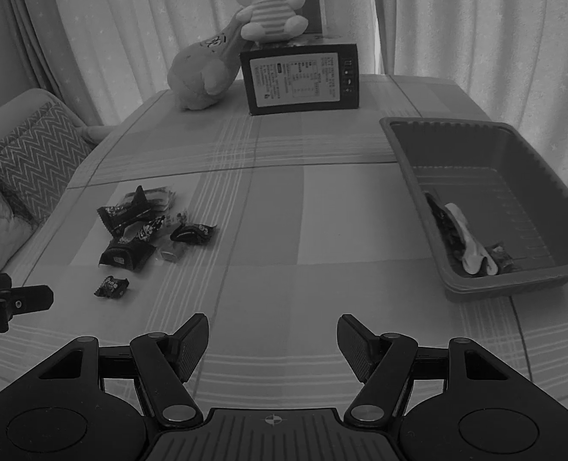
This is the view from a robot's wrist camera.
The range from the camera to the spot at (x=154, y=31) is 862mm.
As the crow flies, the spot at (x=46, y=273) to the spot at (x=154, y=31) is 894mm.
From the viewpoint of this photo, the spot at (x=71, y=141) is 1015mm away.
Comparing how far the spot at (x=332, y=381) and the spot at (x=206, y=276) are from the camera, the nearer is the spot at (x=332, y=381).
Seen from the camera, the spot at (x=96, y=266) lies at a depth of 345mm.
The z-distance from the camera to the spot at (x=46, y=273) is 346mm.
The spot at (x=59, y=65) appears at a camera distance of 1043mm.
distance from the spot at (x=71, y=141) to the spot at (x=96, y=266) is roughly 972mm
